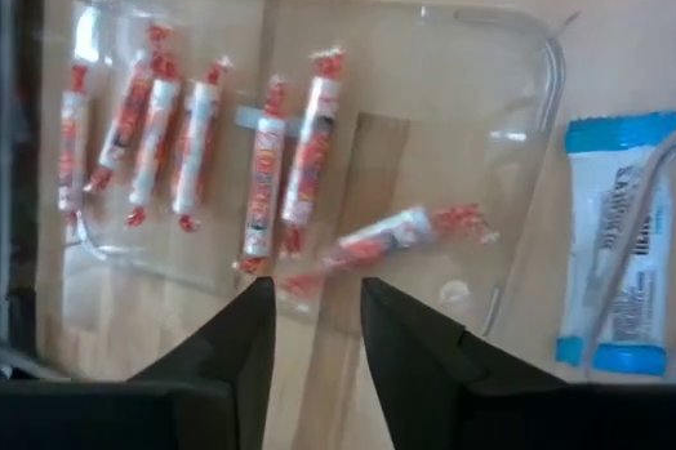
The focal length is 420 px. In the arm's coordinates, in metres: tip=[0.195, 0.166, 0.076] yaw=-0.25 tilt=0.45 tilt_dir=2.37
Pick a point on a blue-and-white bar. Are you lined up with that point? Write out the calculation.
Blue-and-white bar: pixel (619, 245)
Spot straight below the gripper: (375, 244)
Gap right in the picture ~ 0.087 m
Gap up in the picture ~ 0.005 m
Picture right, in the arm's axes = (cos(yaw), sin(yaw)) = (cos(-0.25), sin(-0.25)) = (0.969, -0.247)
Picture up, in the arm's axes = (-sin(yaw), cos(yaw)) = (0.247, 0.969)
Move = gap right * picture right + gap up * picture up = 0.087 * (0.969, -0.247) + 0.005 * (0.247, 0.969) = (0.086, -0.017) m
Goal = tip + move = (0.195, 0.166) + (0.086, -0.017) = (0.281, 0.149) m
Length of the move = sqrt(0.086**2 + (-0.017)**2) = 0.088 m
Lined up (within 0.02 m)? 0.088 >= 0.02, so no
